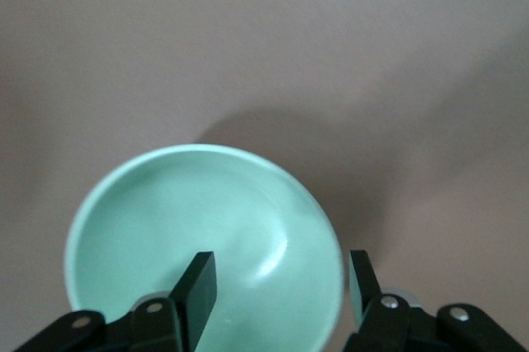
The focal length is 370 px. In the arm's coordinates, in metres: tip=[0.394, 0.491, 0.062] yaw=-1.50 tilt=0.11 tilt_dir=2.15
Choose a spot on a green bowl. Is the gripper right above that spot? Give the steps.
Green bowl: pixel (178, 201)
Going straight down, the gripper lands at: (294, 221)
Error right in the image ≈ -0.066 m
Error up in the image ≈ 0.013 m
Image right, in the arm's axes = (cos(yaw), sin(yaw)) = (cos(-1.50), sin(-1.50)) = (0.071, -0.997)
Image up, in the arm's axes = (-sin(yaw), cos(yaw)) = (0.997, 0.071)
Move = error right * image right + error up * image up = -0.066 * (0.071, -0.997) + 0.013 * (0.997, 0.071) = (0.008, 0.067) m
Goal = tip + move = (0.394, 0.491) + (0.008, 0.067) = (0.402, 0.558) m
Length of the move = sqrt(0.008^2 + 0.067^2) = 0.067 m
Lined up (within 0.02 m)? 0.067 >= 0.02, so no
